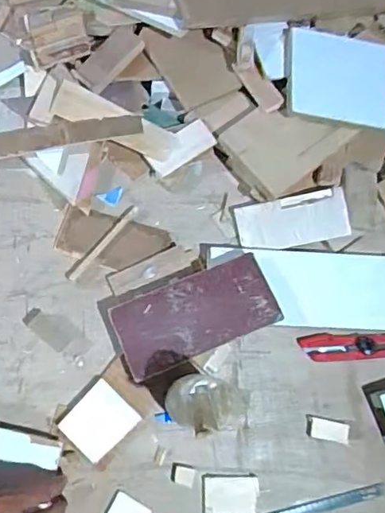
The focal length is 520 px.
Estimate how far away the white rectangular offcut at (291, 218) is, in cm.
68.1
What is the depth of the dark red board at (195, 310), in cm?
62.4
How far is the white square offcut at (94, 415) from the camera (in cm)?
60.9
